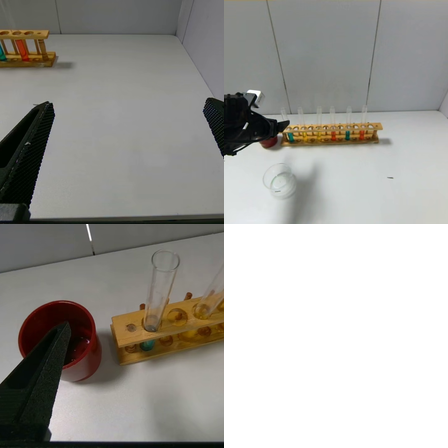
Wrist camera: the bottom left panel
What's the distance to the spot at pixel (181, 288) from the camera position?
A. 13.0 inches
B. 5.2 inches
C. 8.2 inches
A.
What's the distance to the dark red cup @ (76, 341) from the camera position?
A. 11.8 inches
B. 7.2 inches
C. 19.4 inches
A.
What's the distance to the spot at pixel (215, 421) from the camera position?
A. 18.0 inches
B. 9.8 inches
B.
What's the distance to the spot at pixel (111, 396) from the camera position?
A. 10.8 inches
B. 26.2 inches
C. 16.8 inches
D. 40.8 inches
A.
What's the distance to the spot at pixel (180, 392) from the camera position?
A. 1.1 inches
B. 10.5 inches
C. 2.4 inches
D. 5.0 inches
B.
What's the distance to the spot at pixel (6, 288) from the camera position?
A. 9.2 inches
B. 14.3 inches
B.
